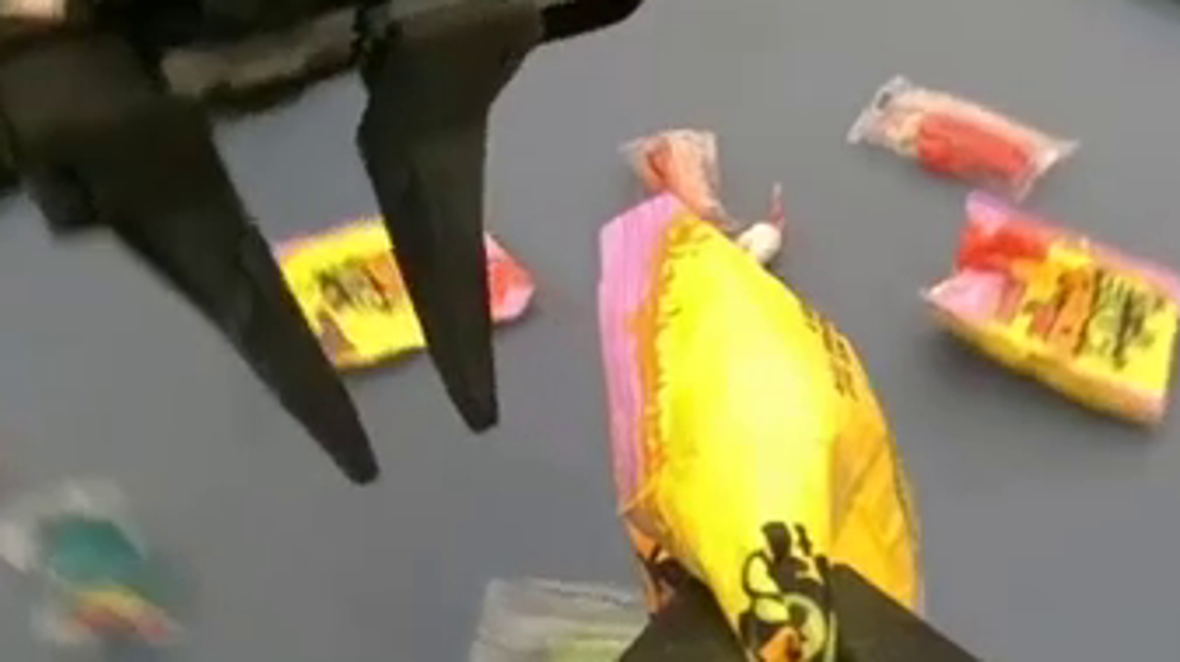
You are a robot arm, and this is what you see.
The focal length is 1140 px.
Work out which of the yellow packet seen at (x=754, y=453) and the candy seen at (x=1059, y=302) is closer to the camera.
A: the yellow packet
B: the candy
A
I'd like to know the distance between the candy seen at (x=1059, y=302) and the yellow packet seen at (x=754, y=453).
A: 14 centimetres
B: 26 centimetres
B
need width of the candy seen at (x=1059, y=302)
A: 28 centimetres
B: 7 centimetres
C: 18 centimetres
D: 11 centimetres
B
